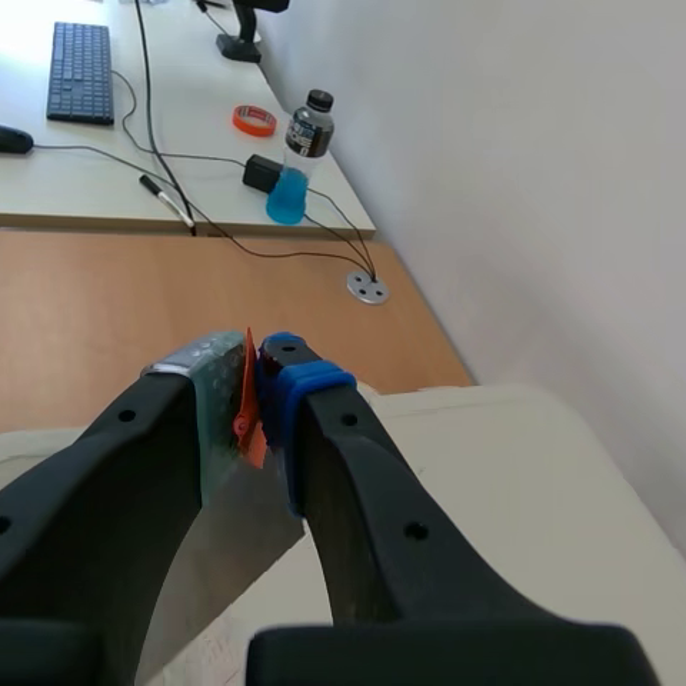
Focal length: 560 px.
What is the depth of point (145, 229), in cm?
87.0
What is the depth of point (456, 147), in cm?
85.9
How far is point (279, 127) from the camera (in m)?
1.177
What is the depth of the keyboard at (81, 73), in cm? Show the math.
Actual size ~ 10.8 cm
Opposite edges: (50, 71), (110, 76)
Apparent size = sqrt((110 - 50)**2 + (76 - 71)**2) = 60 px
Distance = focal length * actual size / apparent size = 560 * 10.8 / 60 = 100.8 cm
